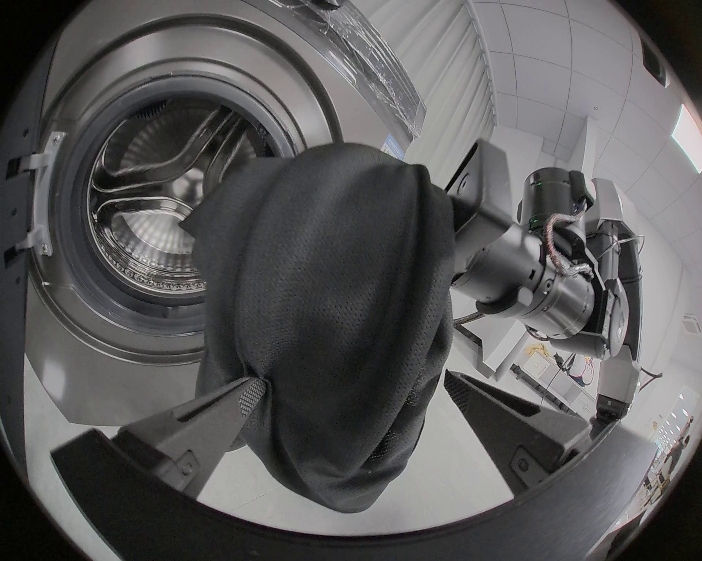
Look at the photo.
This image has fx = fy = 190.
What's the distance from my viewpoint to the spot at (355, 127) (cm)? Tell me briefly. Answer: It's roughly 24 centimetres from the lens.
What's the distance from my viewpoint to the spot at (220, 146) (cm)? Tell me briefly. Answer: It's roughly 34 centimetres from the lens.
What's the distance from my viewpoint to the spot at (478, 188) (cm)? Tell me briefly. Answer: It's roughly 6 centimetres from the lens.
What's the distance from my viewpoint to the spot at (362, 134) (cm)? Tell me briefly. Answer: It's roughly 25 centimetres from the lens.
What's the distance from my viewpoint to the spot at (281, 155) (cm)? Tell me briefly. Answer: It's roughly 21 centimetres from the lens.
What's the distance from my viewpoint to the spot at (449, 149) (cm)? Tell me briefly. Answer: It's roughly 134 centimetres from the lens.
What distance separates the spot at (505, 147) from the camera (cm)? Tell me briefly. Answer: I'd say 170 centimetres.
What's the length of the vector from the spot at (505, 147) to the spot at (355, 127) (cm)? Tell me briefly. Answer: Around 289 centimetres.
